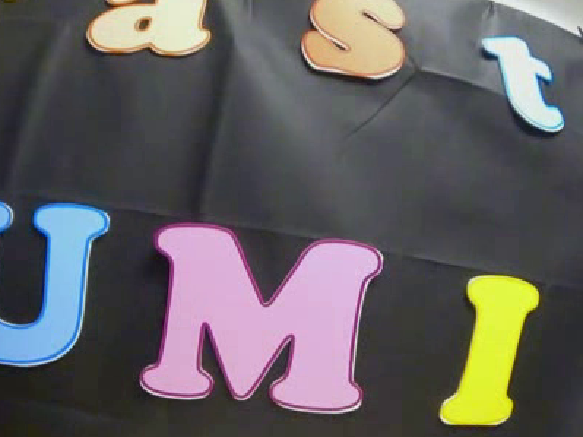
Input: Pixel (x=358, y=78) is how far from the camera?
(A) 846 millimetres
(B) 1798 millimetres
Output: A
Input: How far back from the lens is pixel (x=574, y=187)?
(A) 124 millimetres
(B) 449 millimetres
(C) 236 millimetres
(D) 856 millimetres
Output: D
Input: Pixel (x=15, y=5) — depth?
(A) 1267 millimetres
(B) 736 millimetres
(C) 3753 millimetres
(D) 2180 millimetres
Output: B
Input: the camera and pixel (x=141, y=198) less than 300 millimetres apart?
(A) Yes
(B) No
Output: B
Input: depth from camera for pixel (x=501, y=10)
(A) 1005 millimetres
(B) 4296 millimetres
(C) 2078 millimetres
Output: A
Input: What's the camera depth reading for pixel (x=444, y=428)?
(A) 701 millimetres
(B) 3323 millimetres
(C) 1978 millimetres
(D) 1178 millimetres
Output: A
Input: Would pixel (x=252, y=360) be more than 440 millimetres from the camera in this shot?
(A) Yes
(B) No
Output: A
